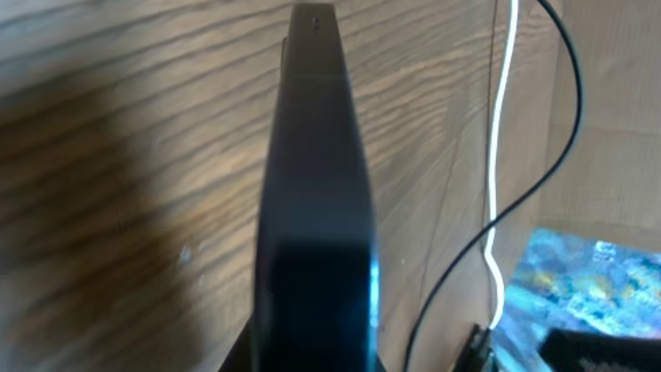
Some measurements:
point 462,138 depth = 40.5 cm
true distance point 58,11 to point 462,138 = 35.3 cm
point 209,34 ↔ point 191,291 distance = 9.2 cm
point 191,291 z-depth = 16.1 cm
point 152,4 distance from lens = 12.6 cm
point 152,4–point 41,241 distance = 7.4 cm
point 611,203 depth value = 84.1 cm
